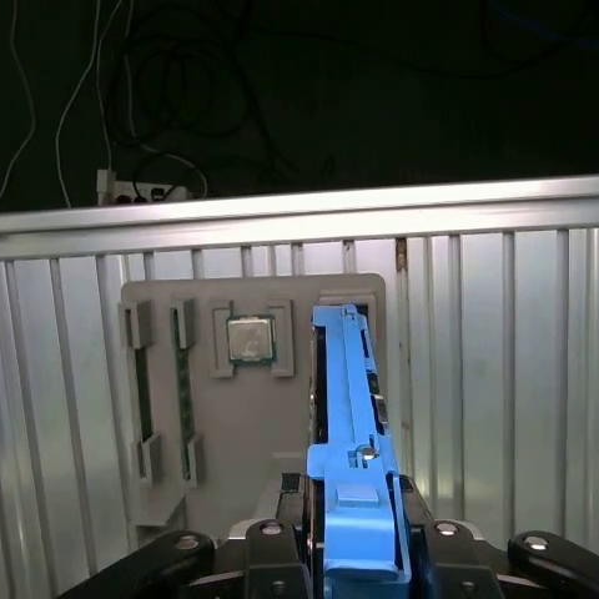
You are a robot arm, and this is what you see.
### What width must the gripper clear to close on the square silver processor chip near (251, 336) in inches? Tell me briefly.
Around 1.4 inches, I'd say.

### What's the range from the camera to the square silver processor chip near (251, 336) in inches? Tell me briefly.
Approximately 14.8 inches.

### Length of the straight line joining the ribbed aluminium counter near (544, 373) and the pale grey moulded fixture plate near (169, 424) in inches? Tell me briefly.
Roughly 11.8 inches in a straight line.

